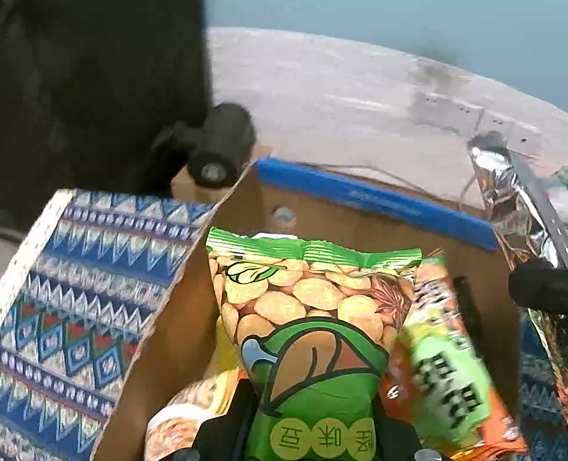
which is deeper point (351, 39) or point (236, 257) Answer: point (351, 39)
How far away does point (127, 103) sit from the point where this was shot? Report lengths in centimeters. Digits only. Answer: 62.5
Say whether point (254, 214) is located less than 20 cm from the camera that shot this. Answer: no
Distance of point (314, 285) from the lens? Report lengths in centimeters. Digits only. Answer: 10.7
In this picture, how far from the camera is point (475, 30)? Report lengths in centimeters. Digits only. Answer: 63.0
Estimate how far from the lens point (152, 86) is. Report lengths in centimeters. Digits only. Answer: 68.2
